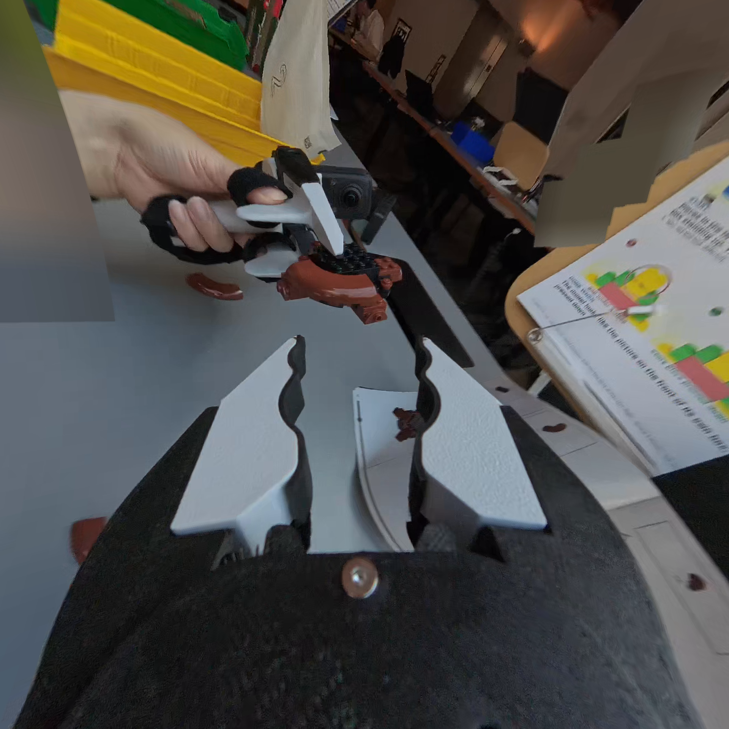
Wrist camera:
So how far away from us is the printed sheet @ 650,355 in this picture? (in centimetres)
25.5 centimetres.

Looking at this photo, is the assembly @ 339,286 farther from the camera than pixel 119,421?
No.

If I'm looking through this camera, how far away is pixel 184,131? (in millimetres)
205 millimetres.

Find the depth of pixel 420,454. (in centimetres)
7.6 centimetres.

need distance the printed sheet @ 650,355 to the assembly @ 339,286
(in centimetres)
26.9 centimetres.

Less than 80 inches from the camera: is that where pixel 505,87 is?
No.

